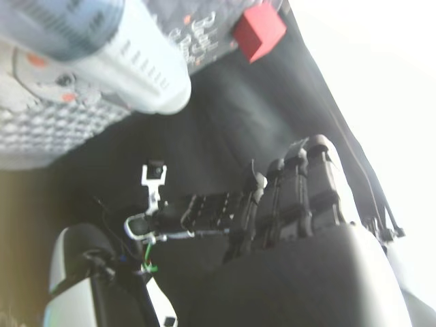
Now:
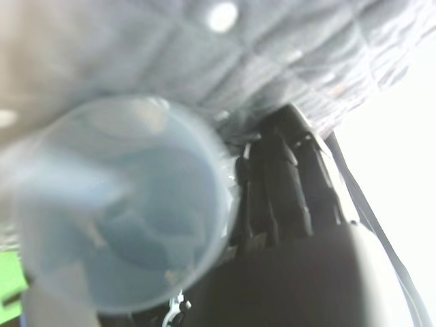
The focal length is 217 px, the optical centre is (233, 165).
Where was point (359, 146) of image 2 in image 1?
[314, 14]
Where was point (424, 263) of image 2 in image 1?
[376, 134]
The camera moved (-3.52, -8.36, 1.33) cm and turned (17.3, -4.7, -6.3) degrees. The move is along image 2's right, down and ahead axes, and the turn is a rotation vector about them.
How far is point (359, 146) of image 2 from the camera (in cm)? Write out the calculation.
Match in image 1: (314, 14)
Lens distortion: too large to triangulate
Depth by eye ≈ 36.2 cm
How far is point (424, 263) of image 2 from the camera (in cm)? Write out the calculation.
Match in image 1: (376, 134)
Lens distortion: too large to triangulate
Depth by eye ≈ 36.5 cm
